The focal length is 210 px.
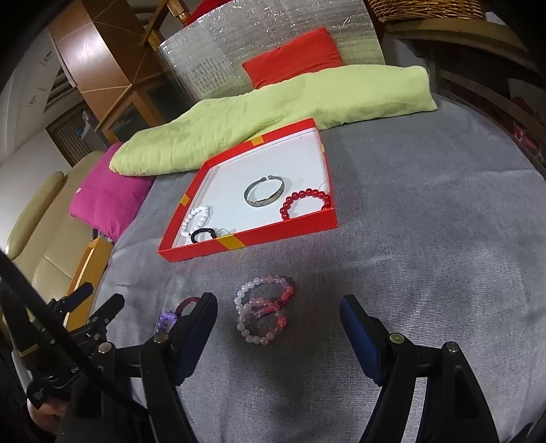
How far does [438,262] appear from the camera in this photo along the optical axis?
149 mm

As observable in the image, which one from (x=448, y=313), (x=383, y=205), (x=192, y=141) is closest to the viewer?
(x=448, y=313)

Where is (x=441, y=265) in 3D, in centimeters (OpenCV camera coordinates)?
(14.9, 2.3, 14.6)

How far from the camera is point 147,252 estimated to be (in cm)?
36.7

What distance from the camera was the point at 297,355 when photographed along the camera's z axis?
15.7 centimetres

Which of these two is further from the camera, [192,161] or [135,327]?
[192,161]

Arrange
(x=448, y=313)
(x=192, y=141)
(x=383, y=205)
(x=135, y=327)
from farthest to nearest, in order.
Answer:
(x=192, y=141)
(x=135, y=327)
(x=383, y=205)
(x=448, y=313)

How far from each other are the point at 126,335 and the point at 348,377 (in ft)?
1.11

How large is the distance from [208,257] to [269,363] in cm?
16.7

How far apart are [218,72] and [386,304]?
1.13m

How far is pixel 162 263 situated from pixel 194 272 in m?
0.10

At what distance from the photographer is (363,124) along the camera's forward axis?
1.123 feet

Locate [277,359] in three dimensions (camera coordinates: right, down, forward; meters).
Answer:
(0.001, 0.104, 0.161)

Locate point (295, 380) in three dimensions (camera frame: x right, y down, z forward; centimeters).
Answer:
(1.5, 11.5, 14.4)

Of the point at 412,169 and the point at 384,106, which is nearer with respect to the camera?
the point at 412,169

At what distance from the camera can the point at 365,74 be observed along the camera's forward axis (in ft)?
1.01

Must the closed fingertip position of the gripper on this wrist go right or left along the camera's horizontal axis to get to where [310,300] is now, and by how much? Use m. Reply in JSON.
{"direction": "right", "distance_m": 0.029}

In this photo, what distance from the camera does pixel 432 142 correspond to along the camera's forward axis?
0.24m

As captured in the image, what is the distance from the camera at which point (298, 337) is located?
0.546 ft

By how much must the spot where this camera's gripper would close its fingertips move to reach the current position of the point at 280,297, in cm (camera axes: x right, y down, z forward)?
(0.2, 1.8, 6.5)

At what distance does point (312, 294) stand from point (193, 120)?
64.1 cm

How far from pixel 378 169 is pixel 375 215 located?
87 millimetres

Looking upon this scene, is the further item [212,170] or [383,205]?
[212,170]

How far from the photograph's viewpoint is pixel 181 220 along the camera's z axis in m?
0.35

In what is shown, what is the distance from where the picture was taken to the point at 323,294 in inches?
7.11

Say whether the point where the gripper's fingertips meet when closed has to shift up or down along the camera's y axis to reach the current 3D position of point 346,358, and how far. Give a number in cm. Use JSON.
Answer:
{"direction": "down", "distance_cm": 5.7}

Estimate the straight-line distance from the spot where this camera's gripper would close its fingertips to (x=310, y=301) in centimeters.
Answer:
6.3
